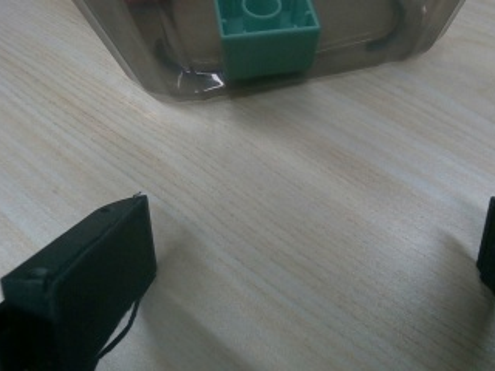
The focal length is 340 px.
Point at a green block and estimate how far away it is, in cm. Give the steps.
Position in the image: (268, 27)
Edge pixels: (222, 40), (318, 28)
Size in the image = sqrt((318 - 222)^2 + (40 - 28)^2) = 97 px
Real size ≈ 3.0 cm
Depth = focal length * real size / size in the image = 340 * 3.0 / 97 = 10.5 cm
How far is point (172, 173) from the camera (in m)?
0.11
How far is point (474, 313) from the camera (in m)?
0.09
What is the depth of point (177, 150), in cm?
11.5
